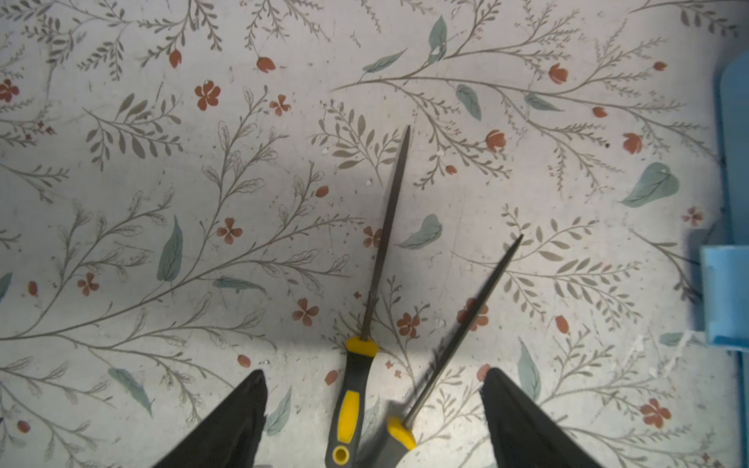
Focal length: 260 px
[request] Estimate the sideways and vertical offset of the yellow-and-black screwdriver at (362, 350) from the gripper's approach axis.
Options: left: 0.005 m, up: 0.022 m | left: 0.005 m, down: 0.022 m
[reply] left: 0.005 m, down: 0.022 m
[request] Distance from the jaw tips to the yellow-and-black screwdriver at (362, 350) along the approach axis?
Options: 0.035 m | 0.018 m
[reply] 0.035 m
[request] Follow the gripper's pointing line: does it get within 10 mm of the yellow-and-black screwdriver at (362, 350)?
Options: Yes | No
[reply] No
